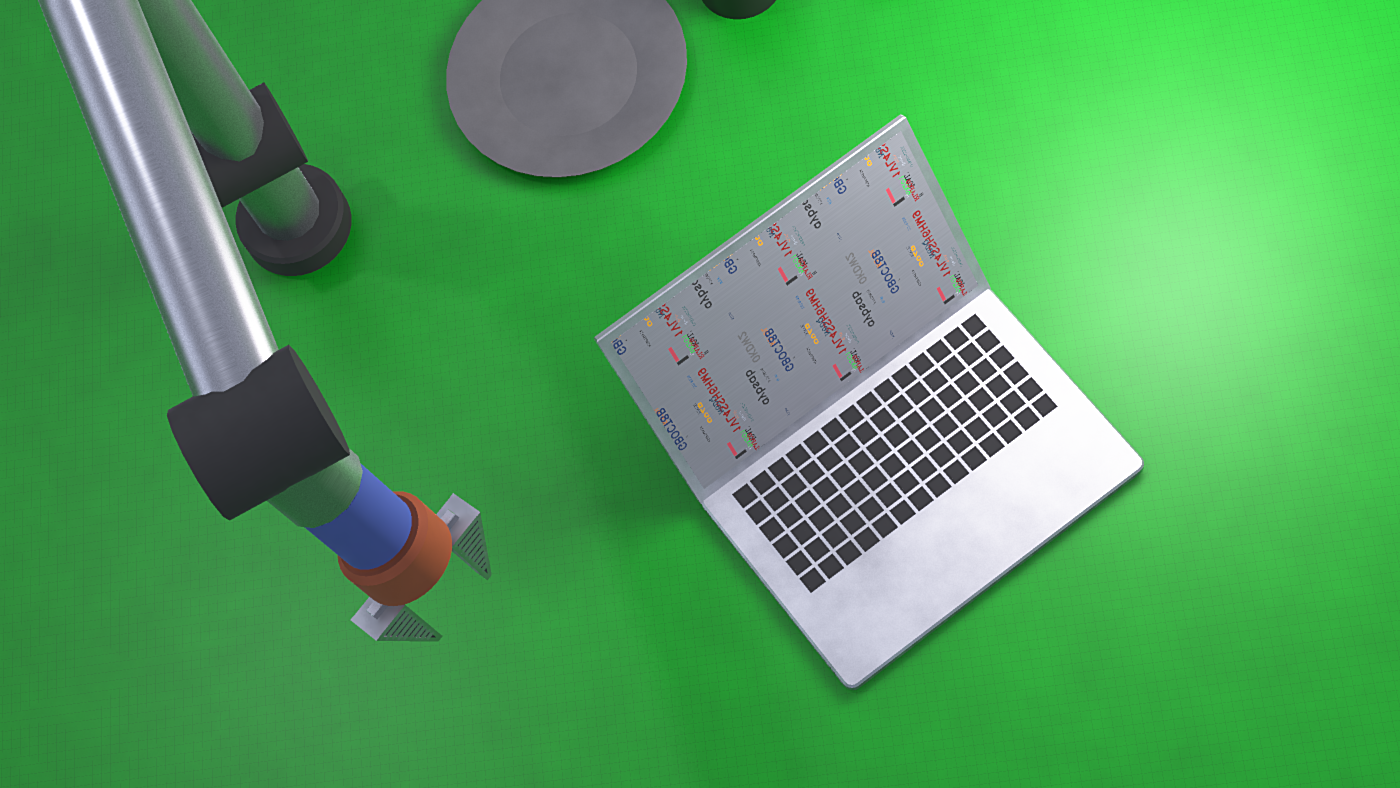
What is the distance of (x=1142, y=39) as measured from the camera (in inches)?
81.44

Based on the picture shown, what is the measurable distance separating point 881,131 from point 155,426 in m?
0.70

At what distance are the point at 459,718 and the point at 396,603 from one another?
1.410ft

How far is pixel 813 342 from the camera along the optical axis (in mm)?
1931

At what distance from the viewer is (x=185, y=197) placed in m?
1.42

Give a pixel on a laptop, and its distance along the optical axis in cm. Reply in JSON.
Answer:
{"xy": [865, 408], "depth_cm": 196.1}

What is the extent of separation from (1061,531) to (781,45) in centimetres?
53.4

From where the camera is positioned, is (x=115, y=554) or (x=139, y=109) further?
(x=115, y=554)

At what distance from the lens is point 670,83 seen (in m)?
2.10

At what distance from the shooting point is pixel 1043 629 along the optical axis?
74.14 inches

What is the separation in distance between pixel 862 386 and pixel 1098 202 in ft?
0.89

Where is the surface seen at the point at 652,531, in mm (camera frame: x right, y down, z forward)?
(-41, 117, 1959)

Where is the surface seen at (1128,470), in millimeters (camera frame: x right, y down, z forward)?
(357, 64, 1910)

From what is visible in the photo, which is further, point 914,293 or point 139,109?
point 914,293

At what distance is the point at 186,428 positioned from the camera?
137.2cm

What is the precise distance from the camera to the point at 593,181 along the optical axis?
2.09m

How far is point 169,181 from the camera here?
4.649 feet
